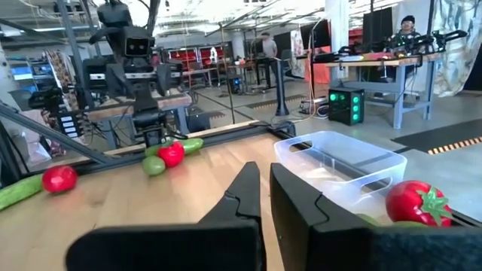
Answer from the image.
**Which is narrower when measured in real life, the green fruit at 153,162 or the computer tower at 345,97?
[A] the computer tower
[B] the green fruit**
B

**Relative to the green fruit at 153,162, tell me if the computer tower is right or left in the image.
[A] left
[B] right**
B

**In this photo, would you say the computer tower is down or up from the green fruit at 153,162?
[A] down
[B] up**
B

